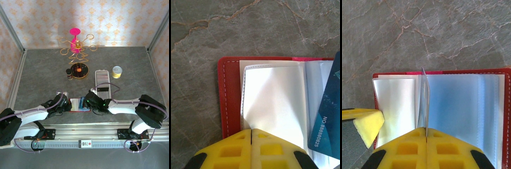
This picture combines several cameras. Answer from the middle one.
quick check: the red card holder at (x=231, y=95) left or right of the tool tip left
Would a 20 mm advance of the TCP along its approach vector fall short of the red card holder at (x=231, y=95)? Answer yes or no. no
